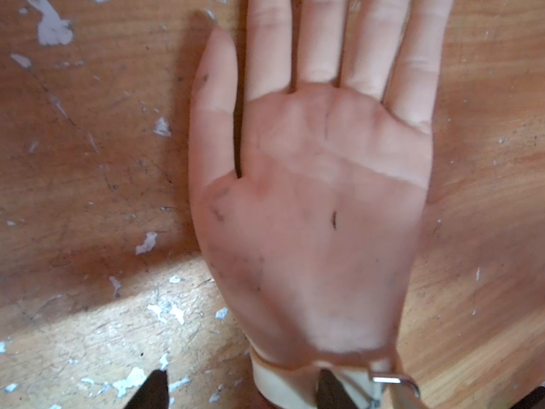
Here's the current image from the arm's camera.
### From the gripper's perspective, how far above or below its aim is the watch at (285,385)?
1.2 cm down

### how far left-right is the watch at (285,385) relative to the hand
1.7 cm to the right

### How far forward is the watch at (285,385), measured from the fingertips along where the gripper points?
0.8 cm

